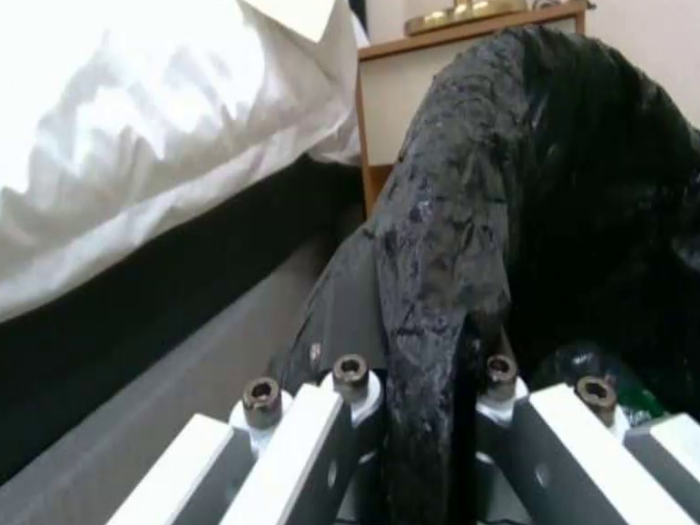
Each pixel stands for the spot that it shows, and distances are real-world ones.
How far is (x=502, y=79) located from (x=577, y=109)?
0.044 metres

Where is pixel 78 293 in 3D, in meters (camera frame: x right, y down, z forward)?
(-0.255, 0.022, 0.423)

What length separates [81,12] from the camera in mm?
401

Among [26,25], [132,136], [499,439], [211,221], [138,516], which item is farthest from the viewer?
[211,221]

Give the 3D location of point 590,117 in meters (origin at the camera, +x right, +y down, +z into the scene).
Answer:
(0.095, -0.043, 0.173)

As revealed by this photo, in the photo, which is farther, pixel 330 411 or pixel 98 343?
pixel 98 343

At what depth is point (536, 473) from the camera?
0.266 ft

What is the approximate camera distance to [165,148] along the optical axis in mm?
458

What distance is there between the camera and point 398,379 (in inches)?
3.78

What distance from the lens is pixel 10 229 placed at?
0.331m

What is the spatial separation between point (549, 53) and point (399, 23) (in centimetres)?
102.0

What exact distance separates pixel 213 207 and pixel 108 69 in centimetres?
19.8

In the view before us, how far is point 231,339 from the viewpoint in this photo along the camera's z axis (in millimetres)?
637

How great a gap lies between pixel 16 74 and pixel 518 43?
369mm

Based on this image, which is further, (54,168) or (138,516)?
(54,168)

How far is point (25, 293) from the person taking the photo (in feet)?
1.164

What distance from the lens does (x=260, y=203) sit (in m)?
0.688

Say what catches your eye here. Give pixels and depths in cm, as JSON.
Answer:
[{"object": "black bag liner", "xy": [467, 231], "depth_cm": 11.0}]
